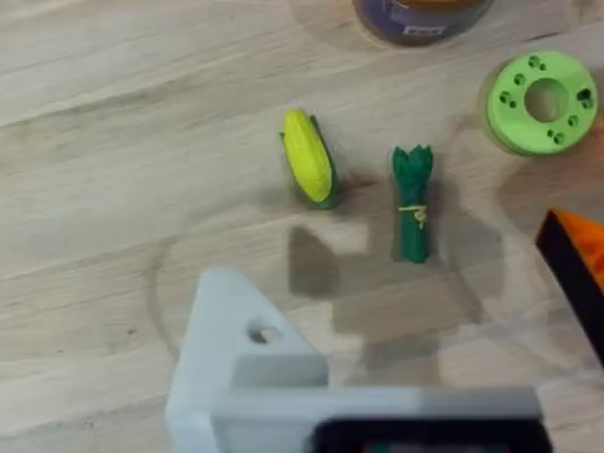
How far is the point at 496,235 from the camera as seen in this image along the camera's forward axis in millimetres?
412

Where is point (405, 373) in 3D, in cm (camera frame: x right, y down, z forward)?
(9.2, 12.9, 39.8)

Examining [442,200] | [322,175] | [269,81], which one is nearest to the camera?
[322,175]

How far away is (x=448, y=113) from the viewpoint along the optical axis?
1.426 feet

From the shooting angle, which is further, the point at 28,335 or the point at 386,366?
the point at 28,335

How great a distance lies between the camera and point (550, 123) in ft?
1.32

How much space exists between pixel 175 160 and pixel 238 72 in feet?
0.35

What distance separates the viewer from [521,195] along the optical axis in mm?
416

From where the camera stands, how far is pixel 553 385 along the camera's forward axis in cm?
38.8

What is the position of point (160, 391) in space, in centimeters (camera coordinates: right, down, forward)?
(-12.5, 14.7, 41.1)

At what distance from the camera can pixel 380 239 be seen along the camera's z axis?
420 mm

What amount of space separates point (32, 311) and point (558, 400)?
1.570 ft

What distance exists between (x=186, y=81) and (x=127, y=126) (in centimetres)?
7.3

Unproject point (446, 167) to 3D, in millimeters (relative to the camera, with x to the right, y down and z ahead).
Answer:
(136, -55, 426)

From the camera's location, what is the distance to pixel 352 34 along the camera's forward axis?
456 mm

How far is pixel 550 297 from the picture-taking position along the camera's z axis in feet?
1.31

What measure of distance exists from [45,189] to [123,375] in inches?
7.65

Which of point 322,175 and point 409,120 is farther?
point 409,120

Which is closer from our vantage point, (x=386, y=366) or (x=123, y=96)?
(x=386, y=366)

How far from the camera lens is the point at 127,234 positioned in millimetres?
439

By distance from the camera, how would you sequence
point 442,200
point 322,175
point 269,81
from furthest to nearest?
point 269,81
point 442,200
point 322,175

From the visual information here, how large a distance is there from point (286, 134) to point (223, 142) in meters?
0.07

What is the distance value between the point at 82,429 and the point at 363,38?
17.58 inches
